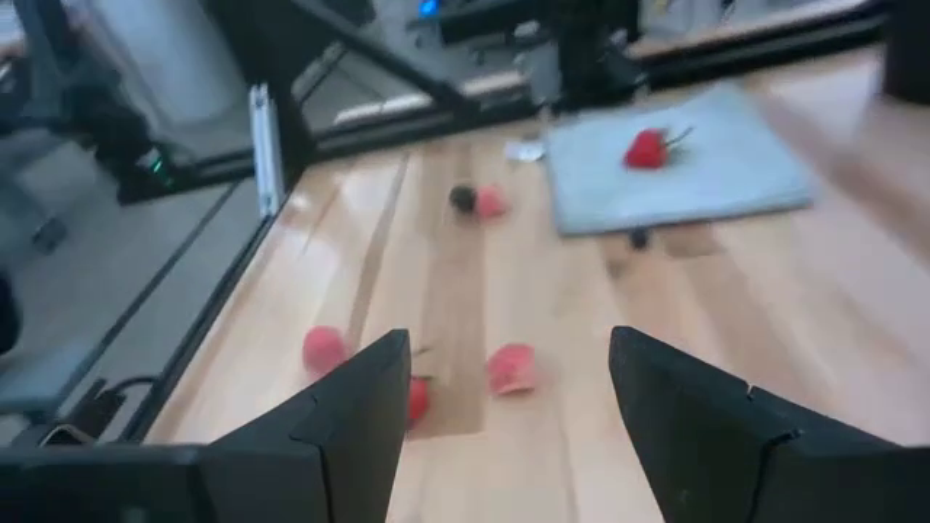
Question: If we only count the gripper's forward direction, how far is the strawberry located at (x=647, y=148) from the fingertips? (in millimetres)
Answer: 307

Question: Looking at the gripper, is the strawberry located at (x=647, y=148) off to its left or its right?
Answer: right

